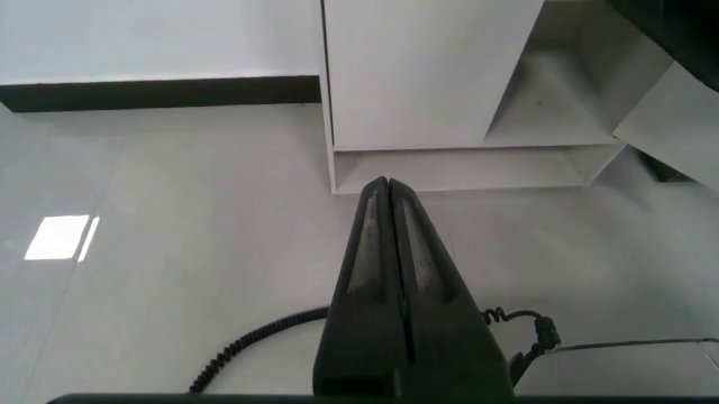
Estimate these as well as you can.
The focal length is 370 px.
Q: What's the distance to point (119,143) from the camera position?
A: roughly 76.4 cm
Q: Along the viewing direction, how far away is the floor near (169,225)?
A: roughly 68.0 cm
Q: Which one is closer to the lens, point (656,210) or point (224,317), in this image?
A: point (224,317)
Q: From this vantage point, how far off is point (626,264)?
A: roughly 66.2 cm
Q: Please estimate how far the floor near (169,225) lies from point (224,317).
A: roughly 21.1 cm
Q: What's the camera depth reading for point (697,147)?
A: roughly 57.0 cm
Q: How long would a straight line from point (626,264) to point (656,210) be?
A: roughly 15.1 cm
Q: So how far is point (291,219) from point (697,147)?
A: roughly 67.4 cm
